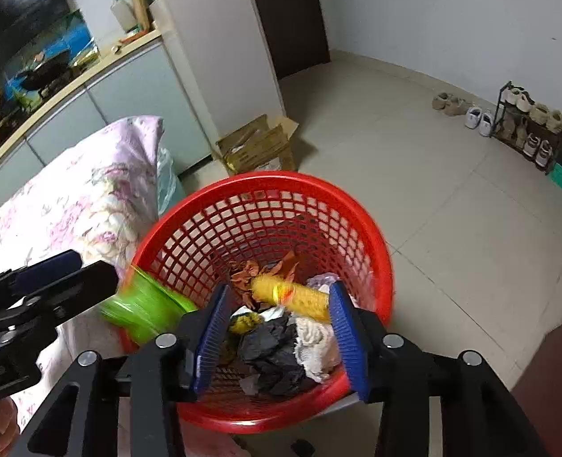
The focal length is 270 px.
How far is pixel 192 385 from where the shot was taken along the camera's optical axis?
61 millimetres

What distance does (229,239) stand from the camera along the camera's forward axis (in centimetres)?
27.1

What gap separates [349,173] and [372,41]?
129.4cm

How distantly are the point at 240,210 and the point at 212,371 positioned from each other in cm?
19.9

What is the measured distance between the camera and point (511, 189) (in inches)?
34.85

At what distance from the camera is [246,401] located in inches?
7.70

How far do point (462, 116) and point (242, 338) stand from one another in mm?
1651

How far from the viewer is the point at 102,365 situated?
0.06 m

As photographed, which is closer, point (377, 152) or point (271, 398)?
point (271, 398)

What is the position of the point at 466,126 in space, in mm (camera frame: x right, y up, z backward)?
(1020, 555, -1178)

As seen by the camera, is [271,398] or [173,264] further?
[173,264]

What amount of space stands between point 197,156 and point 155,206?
1116 mm

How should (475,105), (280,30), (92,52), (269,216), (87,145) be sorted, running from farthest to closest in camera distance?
1. (280,30)
2. (475,105)
3. (92,52)
4. (87,145)
5. (269,216)

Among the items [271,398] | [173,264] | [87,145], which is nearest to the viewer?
[271,398]

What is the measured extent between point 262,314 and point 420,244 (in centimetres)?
78.8

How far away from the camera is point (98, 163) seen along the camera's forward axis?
321 mm

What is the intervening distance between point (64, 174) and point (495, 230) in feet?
4.18

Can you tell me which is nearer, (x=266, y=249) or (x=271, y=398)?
(x=271, y=398)

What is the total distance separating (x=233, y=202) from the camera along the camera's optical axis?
258mm

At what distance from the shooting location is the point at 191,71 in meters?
0.84

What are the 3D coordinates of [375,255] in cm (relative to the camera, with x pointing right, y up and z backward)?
(6.1, -1.7, -16.8)

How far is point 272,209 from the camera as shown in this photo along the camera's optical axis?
0.26m

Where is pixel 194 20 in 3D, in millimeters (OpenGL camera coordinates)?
(-295, 705, -701)
